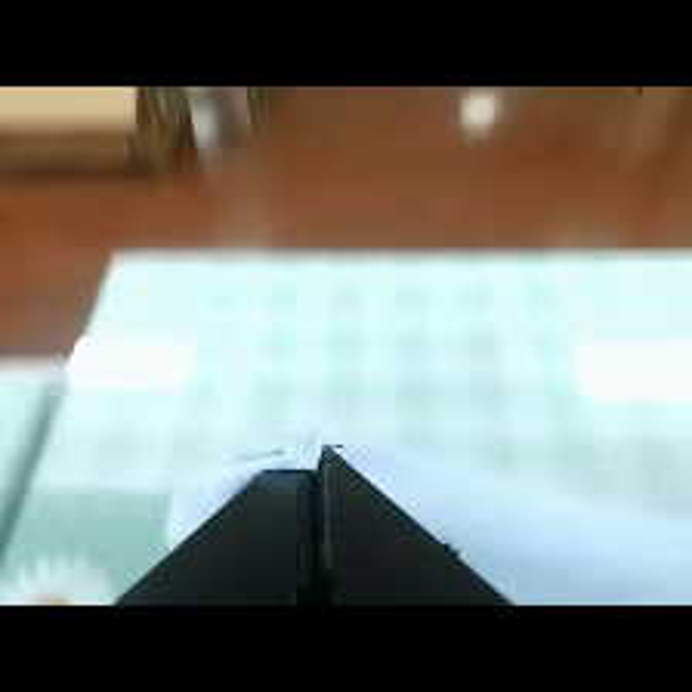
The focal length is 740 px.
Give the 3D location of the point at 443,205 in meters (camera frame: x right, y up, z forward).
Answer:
(0.167, 0.212, 1.029)

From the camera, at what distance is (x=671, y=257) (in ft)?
3.041

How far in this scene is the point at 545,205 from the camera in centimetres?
101.6

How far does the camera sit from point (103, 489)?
0.743 meters

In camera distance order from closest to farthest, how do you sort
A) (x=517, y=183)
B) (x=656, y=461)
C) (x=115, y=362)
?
(x=656, y=461) → (x=115, y=362) → (x=517, y=183)

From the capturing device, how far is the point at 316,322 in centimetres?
88.5

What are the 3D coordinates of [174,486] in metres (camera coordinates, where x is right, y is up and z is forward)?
(-0.148, -0.128, 0.742)

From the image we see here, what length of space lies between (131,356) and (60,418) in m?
0.108

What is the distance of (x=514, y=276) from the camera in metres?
0.921

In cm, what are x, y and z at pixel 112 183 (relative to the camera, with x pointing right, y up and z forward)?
(-31.3, 26.1, 110.8)

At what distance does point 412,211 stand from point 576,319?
0.281 m

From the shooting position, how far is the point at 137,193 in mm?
1089

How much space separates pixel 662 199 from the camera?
1014mm

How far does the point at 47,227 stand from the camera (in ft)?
3.438

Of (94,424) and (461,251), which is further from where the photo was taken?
(461,251)

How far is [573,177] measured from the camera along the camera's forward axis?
106.0 centimetres

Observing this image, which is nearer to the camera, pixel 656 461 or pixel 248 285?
pixel 656 461

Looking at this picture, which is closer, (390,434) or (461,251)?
(390,434)

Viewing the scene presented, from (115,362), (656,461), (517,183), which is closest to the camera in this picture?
(656,461)

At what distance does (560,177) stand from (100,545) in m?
0.790

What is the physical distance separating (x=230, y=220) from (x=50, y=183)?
304mm

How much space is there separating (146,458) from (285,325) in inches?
9.09

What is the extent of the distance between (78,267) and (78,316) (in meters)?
0.097
